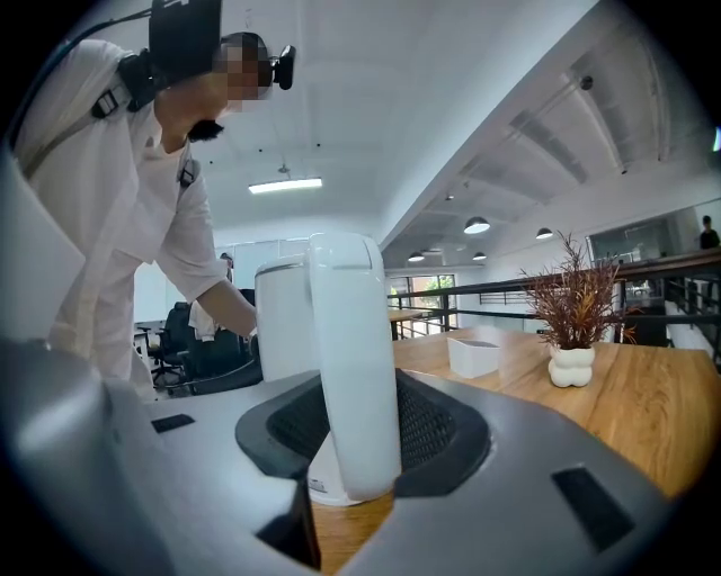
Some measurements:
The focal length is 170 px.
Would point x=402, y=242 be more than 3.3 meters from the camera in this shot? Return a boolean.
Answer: true
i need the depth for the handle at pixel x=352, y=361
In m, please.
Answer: 0.08 meters
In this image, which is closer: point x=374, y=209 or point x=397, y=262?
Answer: point x=374, y=209
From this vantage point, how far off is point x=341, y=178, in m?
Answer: 3.42 meters
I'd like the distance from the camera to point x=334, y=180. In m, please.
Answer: 3.44 meters
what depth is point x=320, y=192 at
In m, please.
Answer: 3.61 meters
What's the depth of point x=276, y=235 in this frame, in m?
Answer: 3.56 meters
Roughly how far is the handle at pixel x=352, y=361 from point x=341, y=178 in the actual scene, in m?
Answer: 4.17 meters
